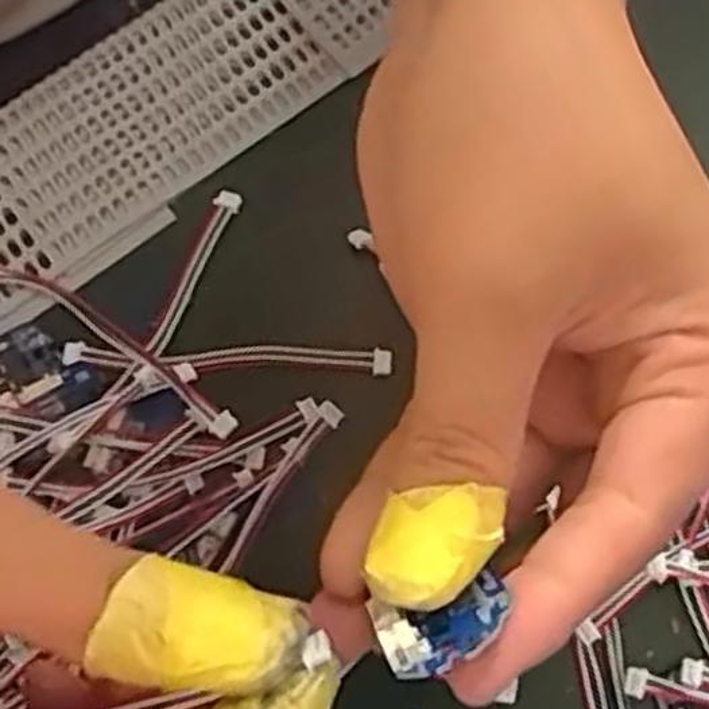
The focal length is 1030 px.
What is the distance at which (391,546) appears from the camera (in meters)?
0.165

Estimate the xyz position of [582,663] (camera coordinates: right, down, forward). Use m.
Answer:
(0.055, 0.075, 0.244)

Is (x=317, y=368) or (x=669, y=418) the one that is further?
(x=317, y=368)

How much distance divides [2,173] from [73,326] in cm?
4.9

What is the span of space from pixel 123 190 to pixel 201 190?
21 mm

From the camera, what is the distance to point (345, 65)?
28.9 cm

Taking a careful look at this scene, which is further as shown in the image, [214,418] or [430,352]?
[214,418]

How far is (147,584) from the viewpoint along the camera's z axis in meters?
0.160

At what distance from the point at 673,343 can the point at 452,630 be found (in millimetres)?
60

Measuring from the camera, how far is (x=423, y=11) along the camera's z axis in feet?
0.644

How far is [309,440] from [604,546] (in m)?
0.111

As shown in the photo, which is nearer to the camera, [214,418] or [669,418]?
[669,418]

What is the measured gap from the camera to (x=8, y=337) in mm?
271

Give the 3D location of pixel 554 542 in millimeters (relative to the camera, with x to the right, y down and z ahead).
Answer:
(33, 31, 165)

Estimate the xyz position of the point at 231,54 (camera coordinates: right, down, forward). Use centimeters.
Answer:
(-3.4, -8.4, 29.6)

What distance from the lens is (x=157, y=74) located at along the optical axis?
0.969 ft

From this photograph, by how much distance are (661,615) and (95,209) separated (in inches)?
7.11

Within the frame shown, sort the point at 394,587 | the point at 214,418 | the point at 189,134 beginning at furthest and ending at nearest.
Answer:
1. the point at 189,134
2. the point at 214,418
3. the point at 394,587

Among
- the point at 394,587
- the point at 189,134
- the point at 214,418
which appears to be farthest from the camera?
the point at 189,134

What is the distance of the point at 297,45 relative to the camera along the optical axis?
0.962 feet

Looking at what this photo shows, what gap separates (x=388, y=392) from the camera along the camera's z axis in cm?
26.6

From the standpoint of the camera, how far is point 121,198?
0.285 meters

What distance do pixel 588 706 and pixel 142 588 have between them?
0.426 feet
